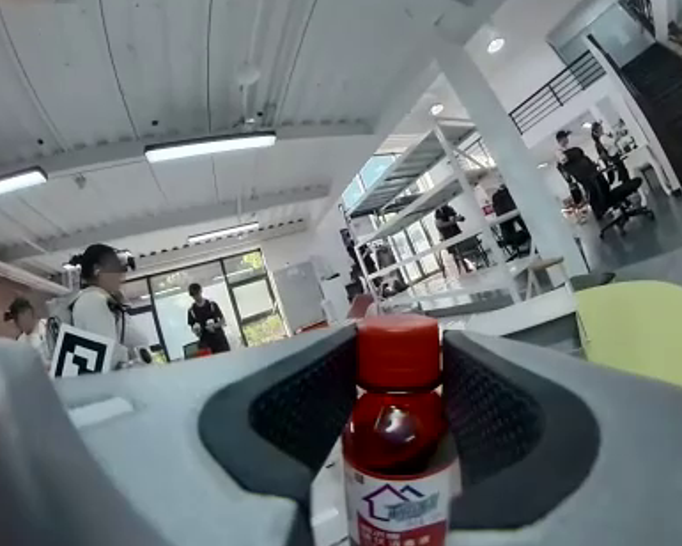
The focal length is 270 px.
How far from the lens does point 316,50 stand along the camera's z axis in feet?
5.794

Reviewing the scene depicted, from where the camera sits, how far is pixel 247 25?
1.387m

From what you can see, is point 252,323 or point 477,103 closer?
point 477,103

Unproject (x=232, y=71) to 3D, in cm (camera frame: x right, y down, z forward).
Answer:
(-97.9, -155.3, 178.4)

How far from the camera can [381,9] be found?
1.438m

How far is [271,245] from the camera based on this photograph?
5506mm

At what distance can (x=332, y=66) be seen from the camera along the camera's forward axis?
199.3 cm

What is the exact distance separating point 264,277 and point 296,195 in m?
1.916

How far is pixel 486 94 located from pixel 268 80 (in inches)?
75.64

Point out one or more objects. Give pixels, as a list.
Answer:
- small dark-red bottle (397,456)

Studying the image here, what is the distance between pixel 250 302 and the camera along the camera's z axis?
5.547m

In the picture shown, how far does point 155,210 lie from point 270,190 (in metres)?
1.768

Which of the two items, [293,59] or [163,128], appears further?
[163,128]

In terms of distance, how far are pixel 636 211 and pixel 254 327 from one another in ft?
20.677

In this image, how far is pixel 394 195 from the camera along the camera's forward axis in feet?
10.527

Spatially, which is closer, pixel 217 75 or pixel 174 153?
pixel 217 75

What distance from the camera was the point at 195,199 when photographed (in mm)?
3752

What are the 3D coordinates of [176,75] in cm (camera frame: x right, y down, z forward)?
(-139.2, -141.1, 163.9)
